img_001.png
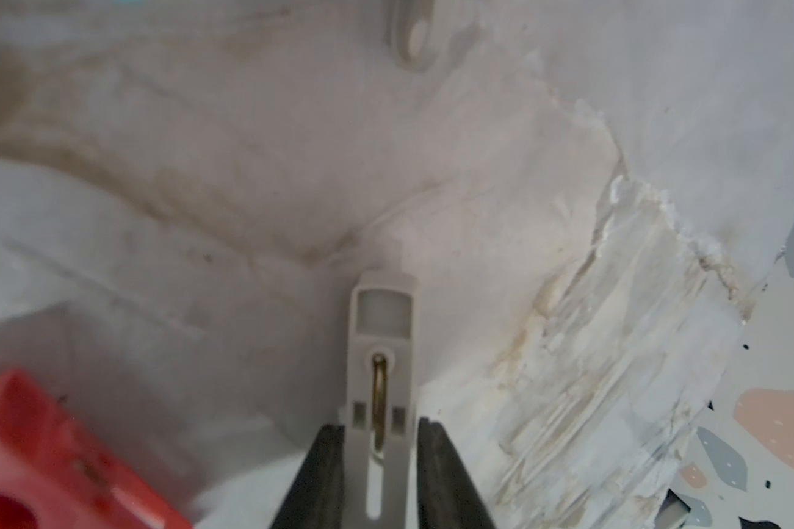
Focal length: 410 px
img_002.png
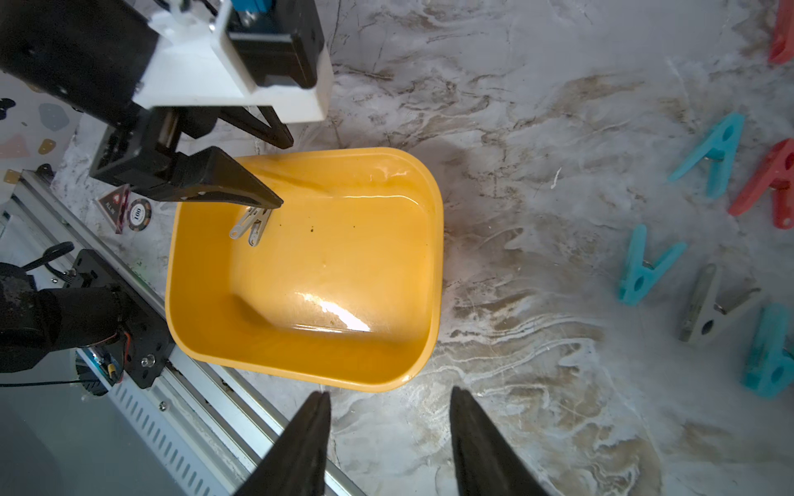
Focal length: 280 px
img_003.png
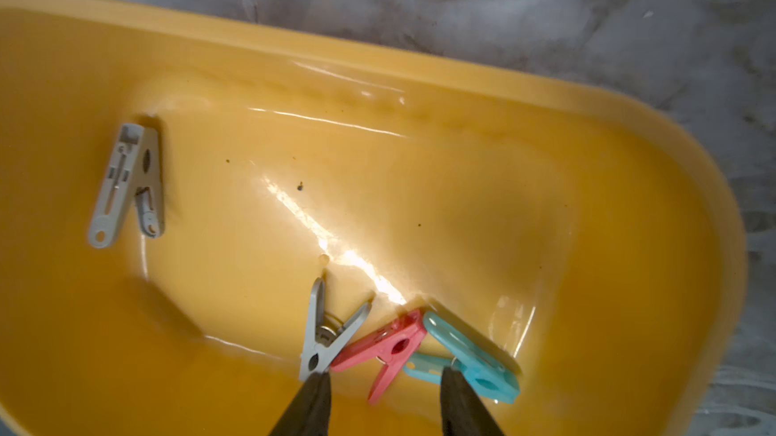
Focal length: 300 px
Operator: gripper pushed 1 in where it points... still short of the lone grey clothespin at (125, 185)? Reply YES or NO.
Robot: YES
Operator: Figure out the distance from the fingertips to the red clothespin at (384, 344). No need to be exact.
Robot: 2 in
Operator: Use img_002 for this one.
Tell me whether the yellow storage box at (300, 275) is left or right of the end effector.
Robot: left
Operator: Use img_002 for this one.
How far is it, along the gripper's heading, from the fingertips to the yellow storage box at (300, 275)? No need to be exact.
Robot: 7 in
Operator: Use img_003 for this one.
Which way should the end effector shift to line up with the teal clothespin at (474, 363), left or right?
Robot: right
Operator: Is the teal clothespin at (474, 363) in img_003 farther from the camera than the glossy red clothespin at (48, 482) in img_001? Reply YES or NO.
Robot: YES
